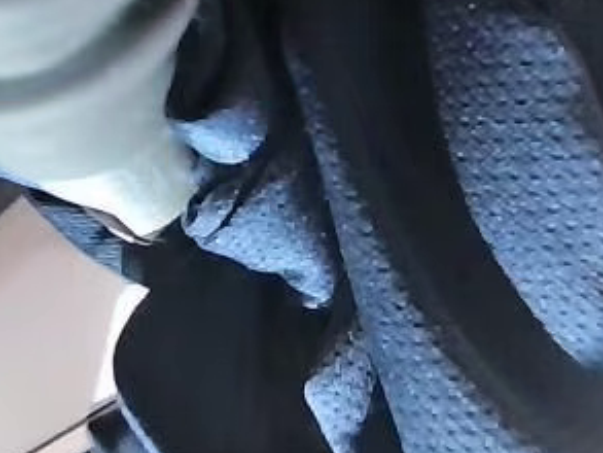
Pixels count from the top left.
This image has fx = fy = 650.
Could you check if the point at (494, 194) is closer to the camera than 9.5 centimeters? yes
Could you estimate how far the point at (534, 145) is from the camera? Answer in a sentence. The photo places the point at (534, 145) at a depth of 6.5 centimeters.
Say whether the point at (527, 165) is located less than 9 centimeters from the camera that shot this. yes
From this vantage point, how far off is the point at (501, 211)? Answer in a sentence. The range from the camera to the point at (501, 211) is 6.8 centimeters.
